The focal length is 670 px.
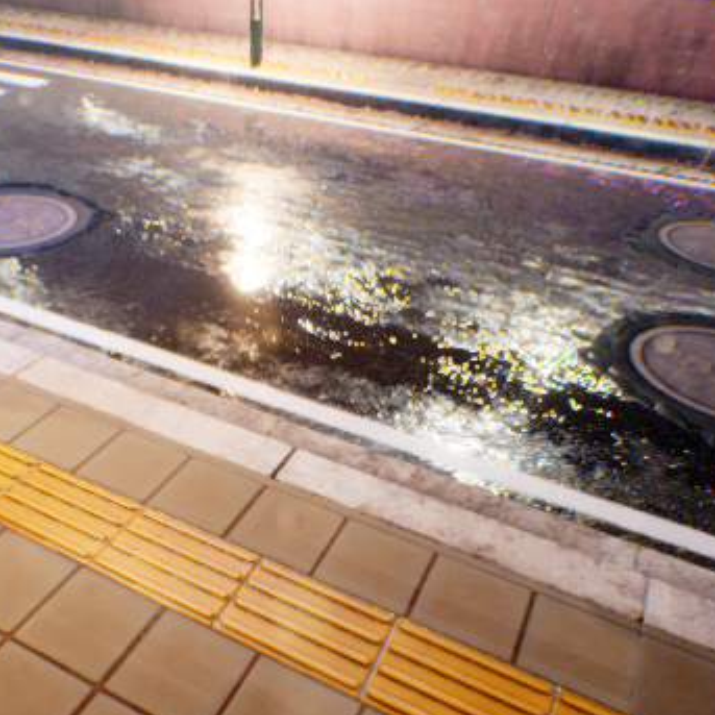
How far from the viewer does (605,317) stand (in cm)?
455

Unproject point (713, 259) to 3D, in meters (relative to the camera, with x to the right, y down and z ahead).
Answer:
(2.62, -0.67, 5.56)

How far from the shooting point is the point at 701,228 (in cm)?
613

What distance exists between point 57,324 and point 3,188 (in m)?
2.44

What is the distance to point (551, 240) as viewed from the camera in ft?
18.4

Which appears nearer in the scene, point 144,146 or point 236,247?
point 236,247

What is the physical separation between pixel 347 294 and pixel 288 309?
0.45 metres

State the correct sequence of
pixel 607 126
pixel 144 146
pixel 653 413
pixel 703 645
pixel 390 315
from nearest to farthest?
pixel 703 645, pixel 653 413, pixel 390 315, pixel 144 146, pixel 607 126

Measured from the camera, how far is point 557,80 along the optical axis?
9.49 m

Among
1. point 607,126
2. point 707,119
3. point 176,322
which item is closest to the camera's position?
point 176,322

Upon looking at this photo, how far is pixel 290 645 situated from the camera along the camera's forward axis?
1.93 m

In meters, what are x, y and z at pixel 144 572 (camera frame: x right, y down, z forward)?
(-0.72, 0.72, 2.09)

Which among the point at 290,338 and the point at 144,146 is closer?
the point at 290,338

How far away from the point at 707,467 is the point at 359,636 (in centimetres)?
211

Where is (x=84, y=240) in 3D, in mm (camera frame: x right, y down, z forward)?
(-1998, -827, 4818)

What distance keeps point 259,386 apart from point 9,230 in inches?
106

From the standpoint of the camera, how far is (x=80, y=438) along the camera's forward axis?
8.67 ft

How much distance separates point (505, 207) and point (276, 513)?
14.6 feet

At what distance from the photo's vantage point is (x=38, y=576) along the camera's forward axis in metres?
2.02

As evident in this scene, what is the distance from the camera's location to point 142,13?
11.2 meters

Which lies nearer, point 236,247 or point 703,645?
point 703,645

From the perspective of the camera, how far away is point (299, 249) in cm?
504

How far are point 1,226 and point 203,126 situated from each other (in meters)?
3.23
